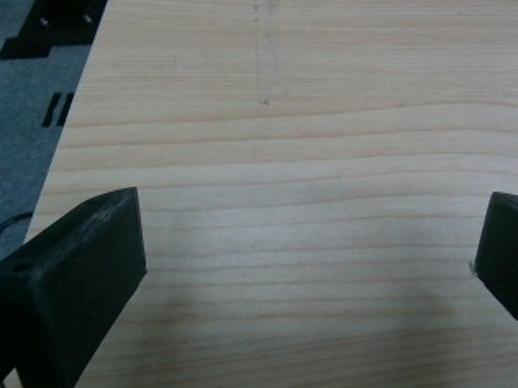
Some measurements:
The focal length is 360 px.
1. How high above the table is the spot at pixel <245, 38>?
0.0 cm
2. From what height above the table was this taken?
11.0 cm
